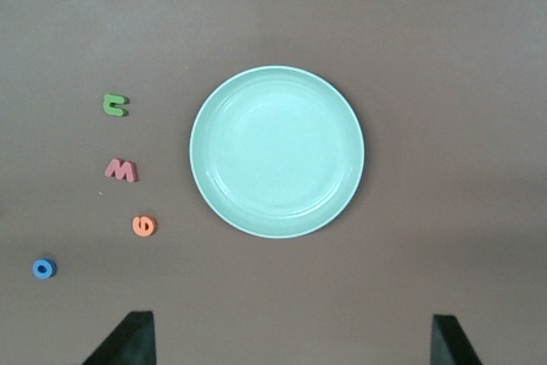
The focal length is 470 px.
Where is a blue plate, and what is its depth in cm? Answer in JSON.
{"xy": [278, 138], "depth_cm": 55.1}
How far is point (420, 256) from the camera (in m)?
0.576
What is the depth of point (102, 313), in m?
0.600
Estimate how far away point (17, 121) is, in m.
0.563
